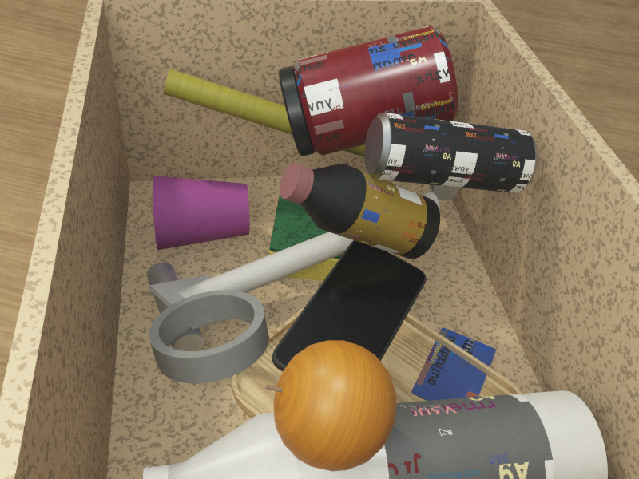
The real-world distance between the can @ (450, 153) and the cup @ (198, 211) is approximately 261 millimeters.
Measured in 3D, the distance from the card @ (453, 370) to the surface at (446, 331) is 45 millimeters.
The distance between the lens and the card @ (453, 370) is 606 millimeters.
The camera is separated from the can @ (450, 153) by 522 millimeters.
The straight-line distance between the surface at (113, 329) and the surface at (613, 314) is 406 millimeters.
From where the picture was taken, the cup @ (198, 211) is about 656 millimeters away.
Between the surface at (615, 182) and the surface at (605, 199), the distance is 17 millimeters.
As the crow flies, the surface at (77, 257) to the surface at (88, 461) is 135 millimeters.
